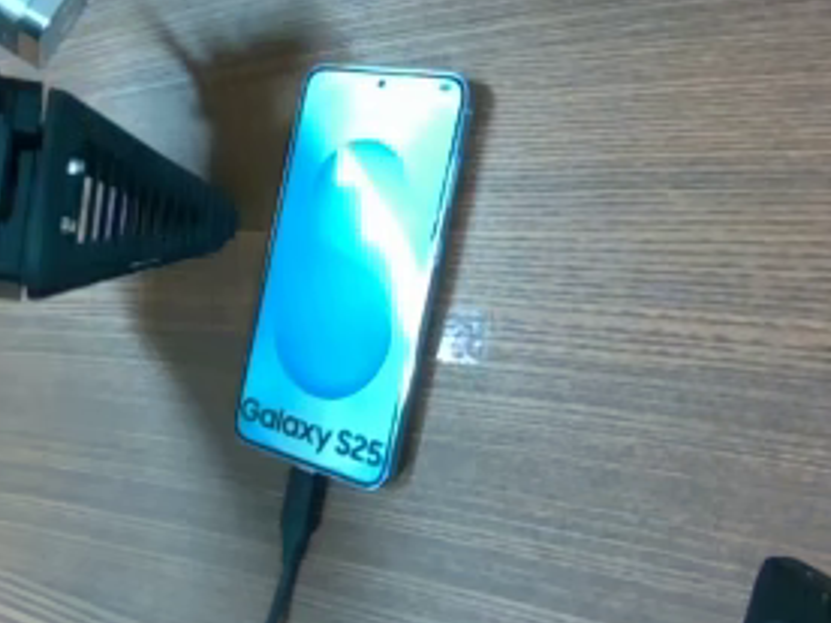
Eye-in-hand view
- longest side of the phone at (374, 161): 14.4cm
